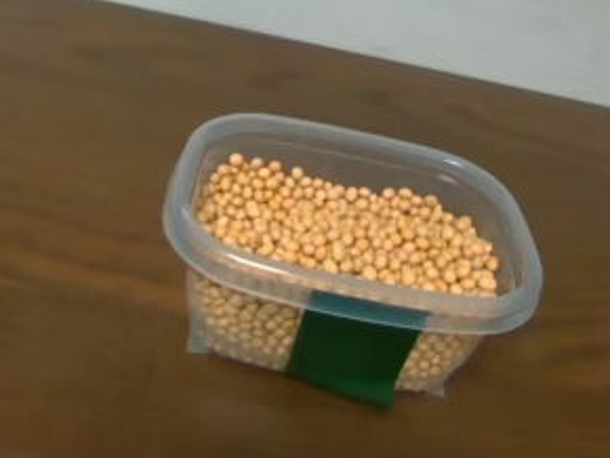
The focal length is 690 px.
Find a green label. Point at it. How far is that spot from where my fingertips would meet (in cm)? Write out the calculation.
Where the fingertips would meet: at (284, 391), depth: about 9.5 cm
Green label: at (350, 354), depth: about 27.8 cm
Ahead = object depth - fingertip depth = 27.8 - 9.5 = 18.3 cm
Right of the fingertips: about 2.6 cm
Down from the fingertips: about 5.2 cm
Total distance = sqrt(ahead^2 + right^2 + down^2) = sqrt(18.3^2 + 2.6^2 + 5.2^2) = 19.2 cm
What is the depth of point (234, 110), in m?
0.489
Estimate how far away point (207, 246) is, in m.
0.254
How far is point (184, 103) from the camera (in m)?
0.484
